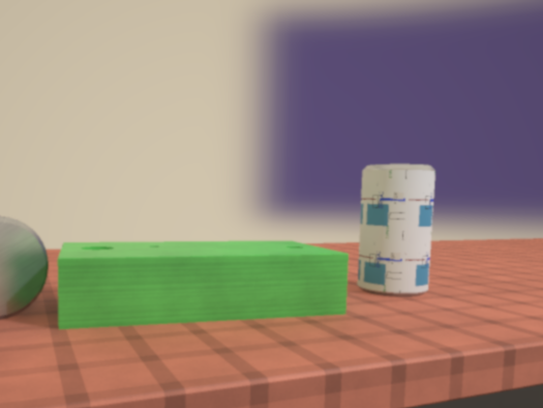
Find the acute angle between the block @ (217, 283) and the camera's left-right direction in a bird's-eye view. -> Approximately 21°
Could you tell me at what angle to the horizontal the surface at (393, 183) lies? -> Approximately 90°
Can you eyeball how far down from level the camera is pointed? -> Approximately 1°
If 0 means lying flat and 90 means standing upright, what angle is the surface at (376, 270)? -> Approximately 90°
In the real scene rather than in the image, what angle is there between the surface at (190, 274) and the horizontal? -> Approximately 90°
